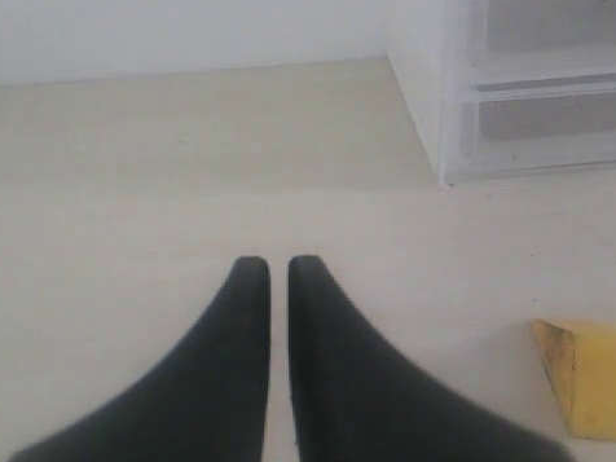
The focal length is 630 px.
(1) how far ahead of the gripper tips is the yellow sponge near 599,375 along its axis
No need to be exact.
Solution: 5 in
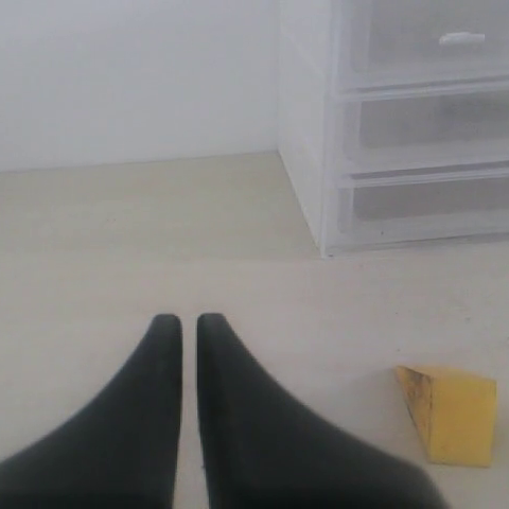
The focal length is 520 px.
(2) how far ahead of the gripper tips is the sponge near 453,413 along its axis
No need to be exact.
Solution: 5 in
